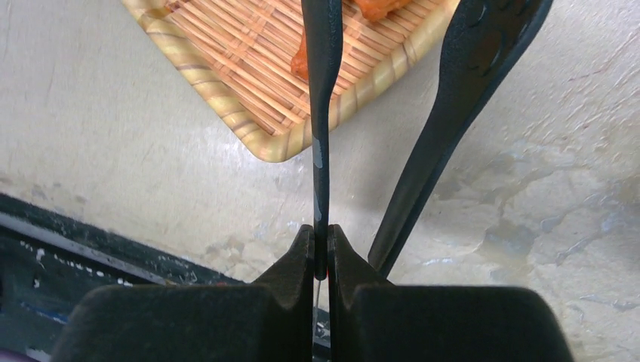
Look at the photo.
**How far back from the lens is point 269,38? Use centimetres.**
It's about 14.3 centimetres away.

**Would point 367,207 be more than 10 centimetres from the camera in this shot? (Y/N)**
Y

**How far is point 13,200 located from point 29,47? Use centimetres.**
About 11.9 centimetres, straight-line.

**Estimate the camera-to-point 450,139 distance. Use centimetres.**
It's about 10.4 centimetres away.

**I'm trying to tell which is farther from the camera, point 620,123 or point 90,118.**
Point 90,118.

